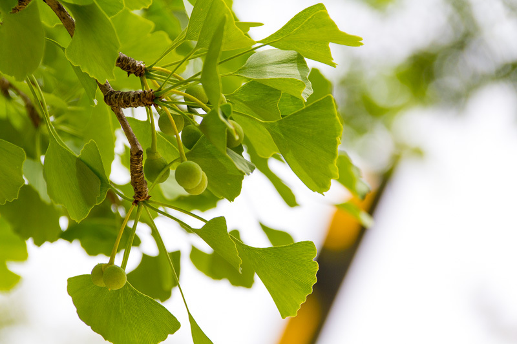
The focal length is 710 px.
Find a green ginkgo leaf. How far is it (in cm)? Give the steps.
Pixel: (311, 35)
Edge pixels: (258, 41), (362, 39)
Size in the image = sqrt((362 - 258)^2 + (41 - 39)^2) = 104 px
True size: about 6.2 cm
Distance from the camera = focal length * true size / size in the image = 710 * 6.2 / 104 = 42.3 cm
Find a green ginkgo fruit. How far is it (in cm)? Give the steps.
Pixel: (155, 166)
Edge pixels: (149, 148), (160, 182)
Size in the image = sqrt((160 - 149)^2 + (182 - 148)^2) = 36 px
True size: about 2.2 cm
Distance from the camera = focal length * true size / size in the image = 710 * 2.2 / 36 = 43.4 cm
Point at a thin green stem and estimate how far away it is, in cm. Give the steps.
Pixel: (166, 253)
Edge pixels: (144, 204), (189, 313)
Size in the image = sqrt((189 - 144)^2 + (313 - 204)^2) = 118 px
True size: about 8.4 cm
Distance from the camera = focal length * true size / size in the image = 710 * 8.4 / 118 = 50.5 cm
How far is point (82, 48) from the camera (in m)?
0.402
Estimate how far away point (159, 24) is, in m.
0.620
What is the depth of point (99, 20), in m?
0.390
